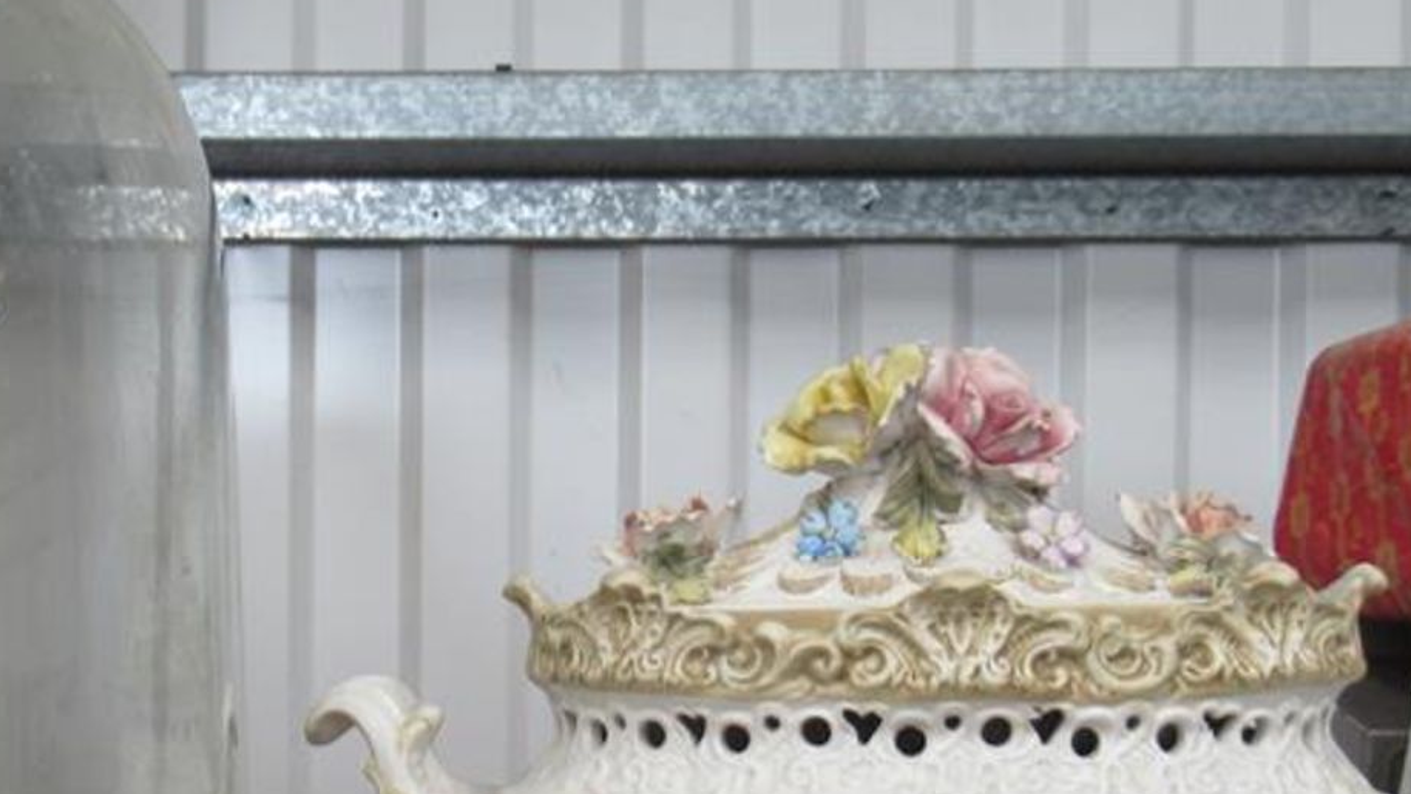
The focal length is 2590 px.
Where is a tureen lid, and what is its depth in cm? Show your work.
Position in the image: (940, 569)
Endpoints: (521, 581), (1374, 575)
Span in pixels = √((1374 - 521)² + (581 - 575)²) = 853 px
Actual span ≈ 27.0 cm
Depth = focal length × actual span / span in pixels = 2590 × 27.0 / 853 = 82.0 cm
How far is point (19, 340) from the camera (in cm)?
88.0
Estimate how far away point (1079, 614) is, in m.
0.78
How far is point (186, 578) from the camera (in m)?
0.94
